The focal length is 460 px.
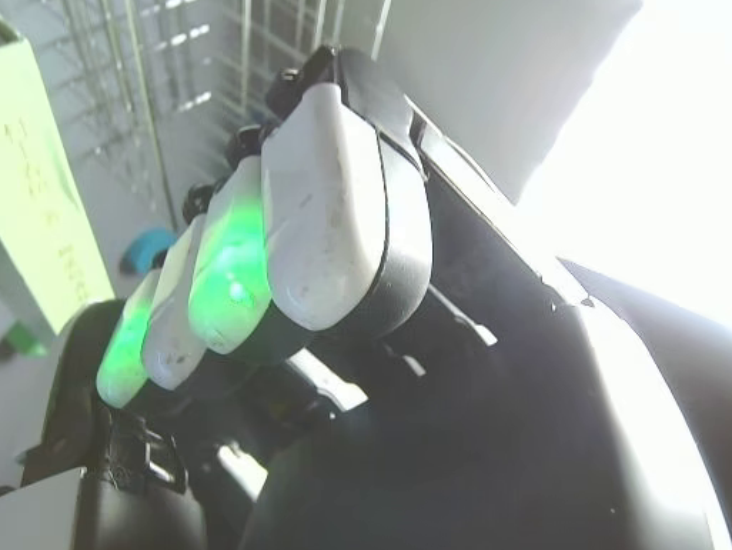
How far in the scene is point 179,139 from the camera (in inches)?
16.96

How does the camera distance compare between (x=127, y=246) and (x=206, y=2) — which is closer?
(x=206, y=2)

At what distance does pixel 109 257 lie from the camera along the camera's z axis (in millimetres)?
461

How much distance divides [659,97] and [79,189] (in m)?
0.477

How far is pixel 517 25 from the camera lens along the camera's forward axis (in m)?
0.378

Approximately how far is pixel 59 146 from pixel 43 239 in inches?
1.54

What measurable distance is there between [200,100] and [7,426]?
0.405m

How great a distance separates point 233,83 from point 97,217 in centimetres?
17.0

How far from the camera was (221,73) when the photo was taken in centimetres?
42.0

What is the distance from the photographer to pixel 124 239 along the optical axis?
0.462 meters

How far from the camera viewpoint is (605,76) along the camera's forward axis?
0.379m

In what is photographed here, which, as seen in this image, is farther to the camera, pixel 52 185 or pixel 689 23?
pixel 689 23

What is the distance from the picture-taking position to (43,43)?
28.6 centimetres

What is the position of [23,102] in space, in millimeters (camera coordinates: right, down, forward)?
(-95, -48, 134)

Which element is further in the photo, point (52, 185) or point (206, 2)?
point (206, 2)

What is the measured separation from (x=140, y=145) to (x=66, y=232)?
247mm

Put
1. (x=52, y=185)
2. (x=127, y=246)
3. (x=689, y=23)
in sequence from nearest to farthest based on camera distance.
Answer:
(x=52, y=185) → (x=689, y=23) → (x=127, y=246)

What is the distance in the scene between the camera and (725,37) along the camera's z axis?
33.0 centimetres

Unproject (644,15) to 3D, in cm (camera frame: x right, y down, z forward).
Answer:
(20.5, -19.1, 33.8)

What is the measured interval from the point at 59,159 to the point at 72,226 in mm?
33

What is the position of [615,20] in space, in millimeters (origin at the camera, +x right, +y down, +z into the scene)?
(187, -191, 346)

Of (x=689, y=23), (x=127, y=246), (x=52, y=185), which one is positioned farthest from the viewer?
(x=127, y=246)

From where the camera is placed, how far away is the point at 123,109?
35.9cm
